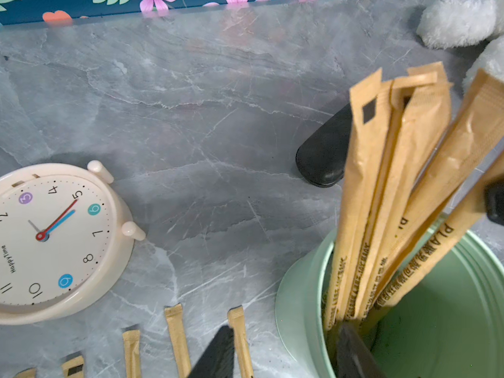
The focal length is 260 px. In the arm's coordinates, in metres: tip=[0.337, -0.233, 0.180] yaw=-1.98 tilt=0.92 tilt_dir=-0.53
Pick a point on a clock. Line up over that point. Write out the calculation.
Clock: pixel (34, 239)
Going straight down, the gripper lands at: (263, 328)
Gap right in the image ≈ -0.196 m
Gap up in the image ≈ 0.064 m
Image right, in the arm's axes = (cos(yaw), sin(yaw)) = (cos(-1.98), sin(-1.98)) = (-0.398, -0.917)
Image up, in the arm's axes = (-sin(yaw), cos(yaw)) = (0.917, -0.398)
Move = gap right × image right + gap up × image up = -0.196 × (-0.398, -0.917) + 0.064 × (0.917, -0.398) = (0.137, 0.154) m
New position = tip + move = (0.337, -0.233) + (0.137, 0.154) = (0.474, -0.079) m
Length of the move = √(0.137² + 0.154²) = 0.206 m
Lined up before the move (within 0.02 m)? 0.206 ≥ 0.02, so no
